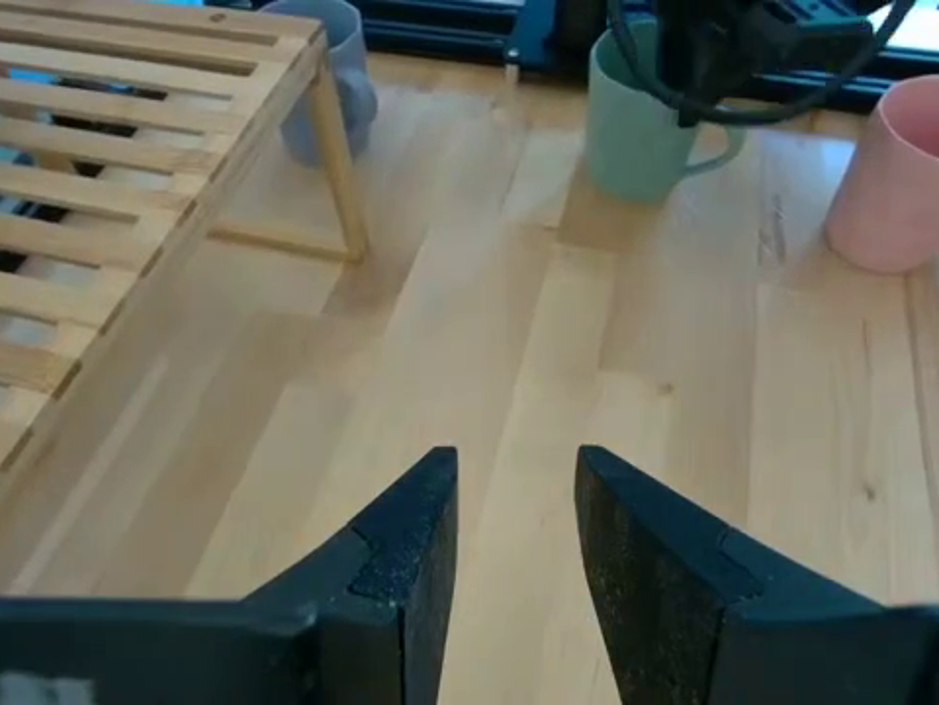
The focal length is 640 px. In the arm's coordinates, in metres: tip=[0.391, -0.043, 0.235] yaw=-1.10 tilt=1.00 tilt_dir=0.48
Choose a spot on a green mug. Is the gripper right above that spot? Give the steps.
Green mug: at (642, 136)
Spot straight below the gripper: below the picture
Gap right in the picture ≈ 0.113 m
Gap up in the picture ≈ 0.330 m
Picture right, in the arm's axes = (cos(yaw), sin(yaw)) = (cos(-1.10), sin(-1.10)) = (0.454, -0.891)
Picture up, in the arm's axes = (-sin(yaw), cos(yaw)) = (0.891, 0.454)
Move = gap right · picture right + gap up · picture up = 0.113 · (0.454, -0.891) + 0.330 · (0.891, 0.454) = (0.345, 0.049) m
Target = tip + move = (0.391, -0.043) + (0.345, 0.049) = (0.736, 0.006) m
Length of the move = √(0.345² + 0.049²) = 0.348 m
Lined up (within 0.02 m)? 0.348 ≥ 0.02, so no
